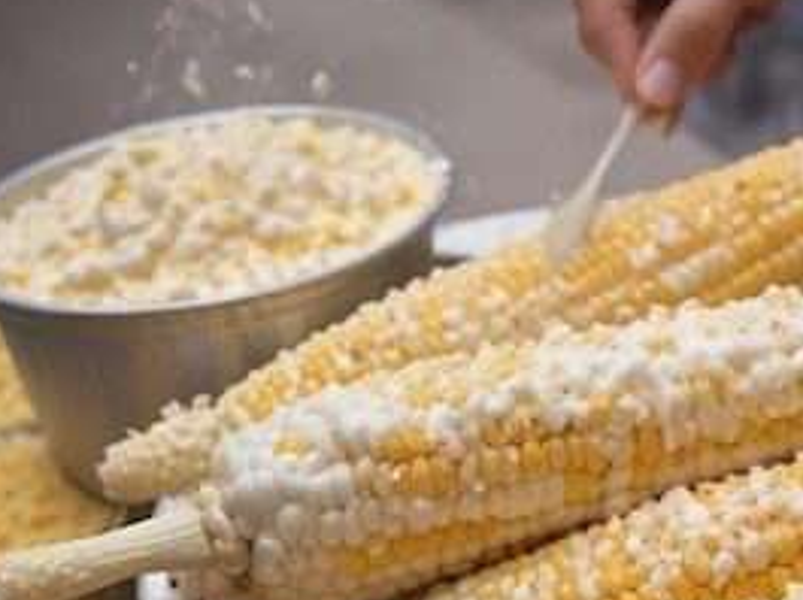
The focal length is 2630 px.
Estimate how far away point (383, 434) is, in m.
0.458
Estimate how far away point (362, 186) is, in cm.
58.4
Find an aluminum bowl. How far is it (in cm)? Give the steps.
Location: (171, 337)
Edges: (13, 356), (449, 192)
Size in the image = √((449 − 13)² + (356 − 192)²) = 466 px
True size ≈ 9.6 cm
Depth = focal length × true size ÷ size in the image = 2630 × 9.6 ÷ 466 = 54.2 cm
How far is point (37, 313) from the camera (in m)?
0.536
